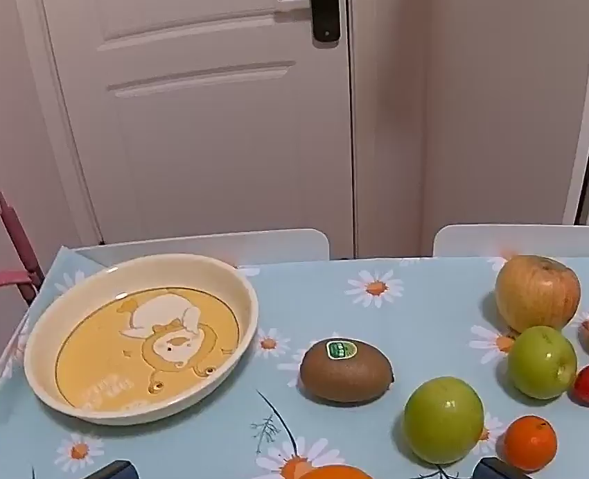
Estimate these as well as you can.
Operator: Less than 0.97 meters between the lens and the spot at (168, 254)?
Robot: Yep.
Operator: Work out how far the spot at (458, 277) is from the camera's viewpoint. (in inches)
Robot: About 18.7 inches.
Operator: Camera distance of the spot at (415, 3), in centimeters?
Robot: About 115.5 centimeters.
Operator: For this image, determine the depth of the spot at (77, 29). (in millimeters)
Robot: About 1189 millimeters.
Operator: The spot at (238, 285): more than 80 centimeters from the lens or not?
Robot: Nope.
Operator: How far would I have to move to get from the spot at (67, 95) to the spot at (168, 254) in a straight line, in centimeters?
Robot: About 102.4 centimeters.
